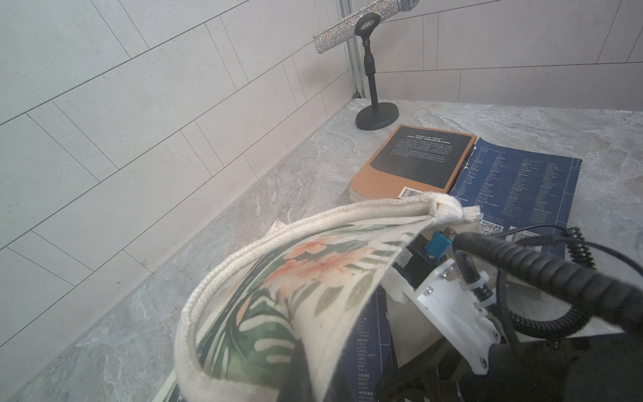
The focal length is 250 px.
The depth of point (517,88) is 57 cm.
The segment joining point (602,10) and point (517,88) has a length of 16 cm.
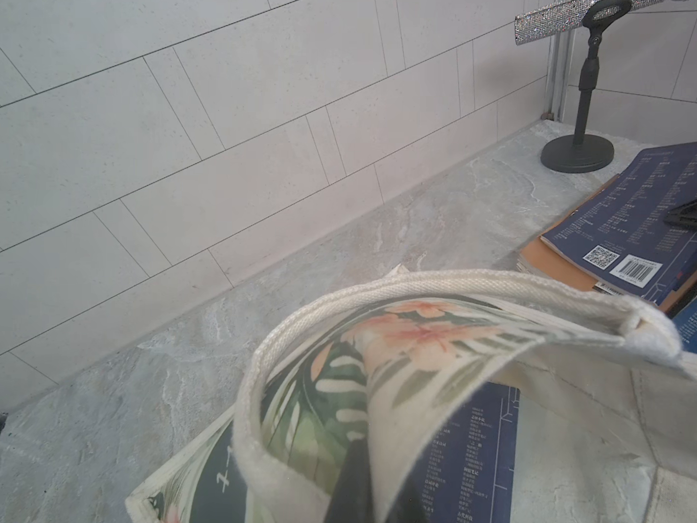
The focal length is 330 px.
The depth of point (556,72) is 66 cm.
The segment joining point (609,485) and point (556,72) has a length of 73 cm.
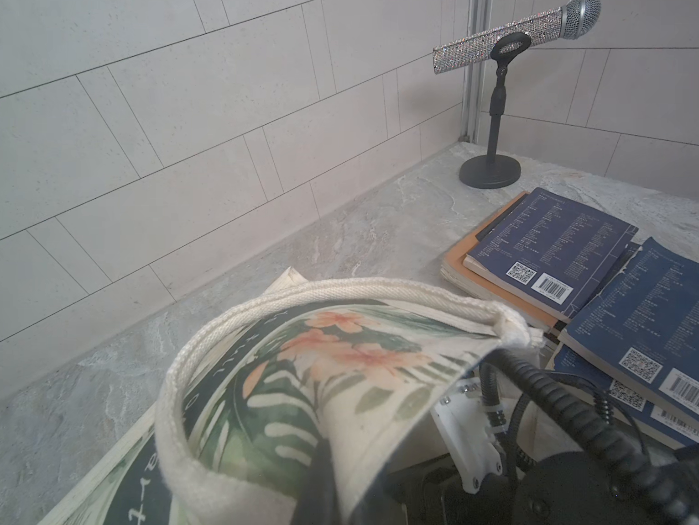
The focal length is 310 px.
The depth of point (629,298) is 34 cm.
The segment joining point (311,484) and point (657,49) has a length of 74 cm.
